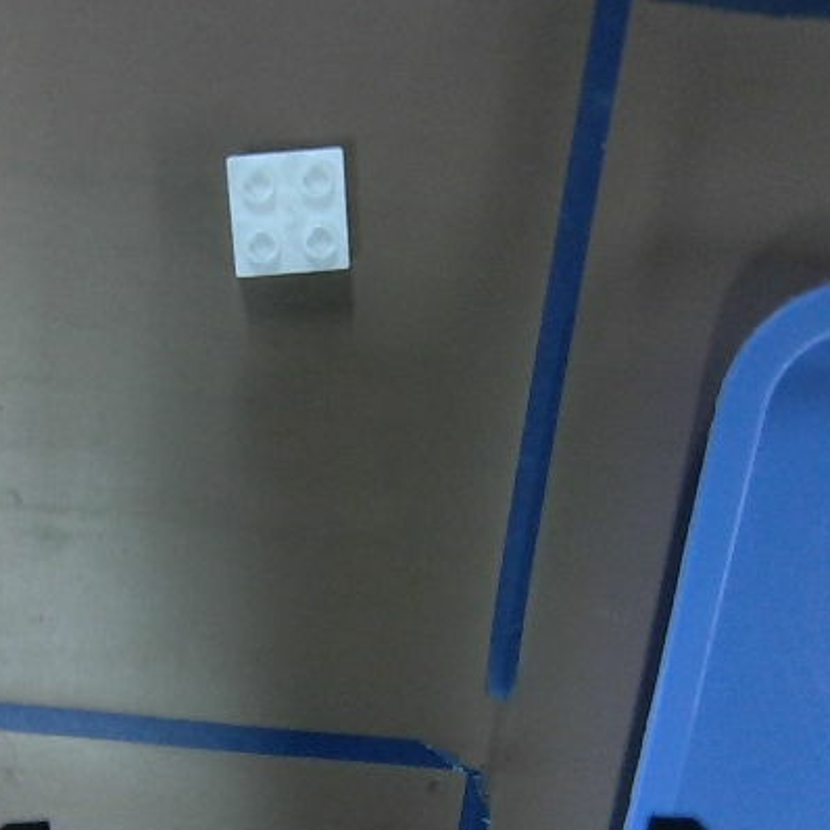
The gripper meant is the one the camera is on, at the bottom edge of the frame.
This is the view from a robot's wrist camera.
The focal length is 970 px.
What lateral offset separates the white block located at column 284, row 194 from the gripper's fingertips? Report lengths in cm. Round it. Left: 1 centimetre
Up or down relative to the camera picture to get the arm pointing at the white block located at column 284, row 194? Up
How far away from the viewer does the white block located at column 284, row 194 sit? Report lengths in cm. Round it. 28 centimetres
